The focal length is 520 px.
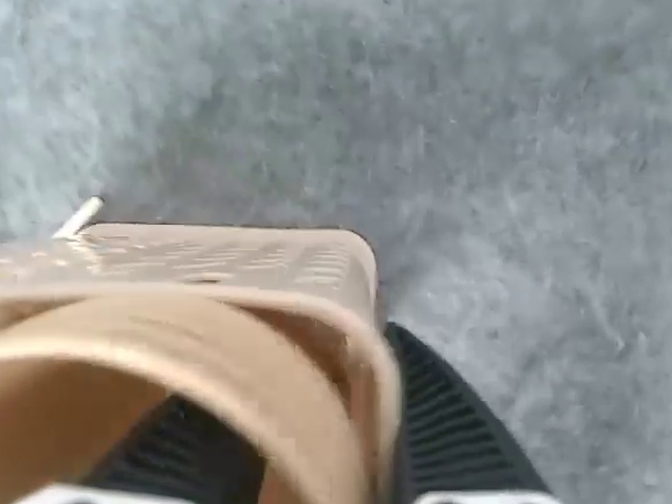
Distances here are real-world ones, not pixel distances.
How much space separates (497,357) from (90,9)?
0.238 metres

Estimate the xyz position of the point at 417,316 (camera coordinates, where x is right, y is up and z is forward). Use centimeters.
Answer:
(3.8, -3.0, 24.6)

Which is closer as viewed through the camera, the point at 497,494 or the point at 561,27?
the point at 497,494

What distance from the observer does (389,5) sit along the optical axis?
218 mm

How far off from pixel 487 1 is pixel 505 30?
0.014 m

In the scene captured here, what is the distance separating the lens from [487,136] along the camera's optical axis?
22.7 cm

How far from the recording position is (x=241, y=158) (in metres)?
0.235

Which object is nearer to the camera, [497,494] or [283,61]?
[497,494]

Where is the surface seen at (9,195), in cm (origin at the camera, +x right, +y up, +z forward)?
(-15.3, 2.7, 24.5)

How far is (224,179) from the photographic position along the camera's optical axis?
0.237m

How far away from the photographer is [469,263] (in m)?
0.239

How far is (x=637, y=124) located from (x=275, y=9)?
0.522 ft

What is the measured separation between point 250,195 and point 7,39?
12.7cm

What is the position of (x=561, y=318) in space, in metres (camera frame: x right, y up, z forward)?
(0.102, -0.030, 0.241)

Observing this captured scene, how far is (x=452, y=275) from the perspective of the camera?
0.788 feet

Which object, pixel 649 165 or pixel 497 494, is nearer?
pixel 497 494

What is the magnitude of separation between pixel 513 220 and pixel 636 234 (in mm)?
52

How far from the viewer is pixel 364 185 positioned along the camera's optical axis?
23.4cm

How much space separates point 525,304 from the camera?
0.791 feet

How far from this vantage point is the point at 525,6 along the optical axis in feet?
0.708

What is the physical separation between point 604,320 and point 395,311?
0.305 feet
